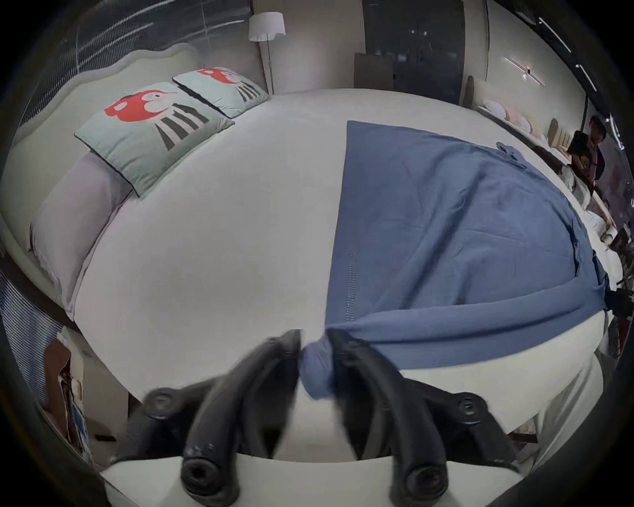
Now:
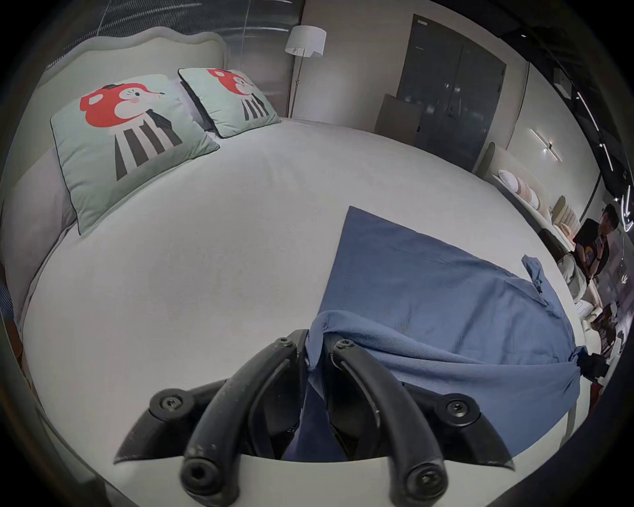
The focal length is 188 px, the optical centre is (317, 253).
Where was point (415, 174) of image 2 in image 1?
[394, 105]
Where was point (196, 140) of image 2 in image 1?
[218, 118]
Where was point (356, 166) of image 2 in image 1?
[346, 108]
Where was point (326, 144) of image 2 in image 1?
[317, 101]
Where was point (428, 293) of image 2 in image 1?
[409, 146]
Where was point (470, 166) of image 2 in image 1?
[455, 100]
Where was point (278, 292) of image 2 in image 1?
[322, 154]
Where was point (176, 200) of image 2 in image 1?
[227, 148]
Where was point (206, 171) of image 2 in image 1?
[237, 133]
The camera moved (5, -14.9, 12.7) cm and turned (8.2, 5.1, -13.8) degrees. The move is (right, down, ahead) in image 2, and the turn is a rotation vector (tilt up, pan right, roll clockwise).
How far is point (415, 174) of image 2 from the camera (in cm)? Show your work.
In image 1: (394, 105)
Lens distortion: too large to triangulate
Estimated depth ≈ 47.9 cm
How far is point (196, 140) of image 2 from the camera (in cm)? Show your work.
In image 1: (218, 118)
Lens distortion: too large to triangulate
Estimated depth ≈ 35.2 cm
